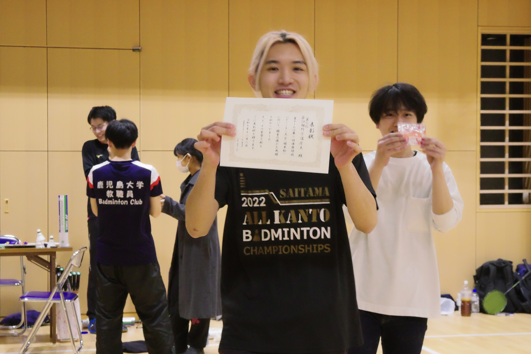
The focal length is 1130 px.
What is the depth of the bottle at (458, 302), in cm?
996.0
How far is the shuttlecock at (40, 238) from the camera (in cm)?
830.0
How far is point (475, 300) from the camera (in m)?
9.866
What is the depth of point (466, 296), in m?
9.665
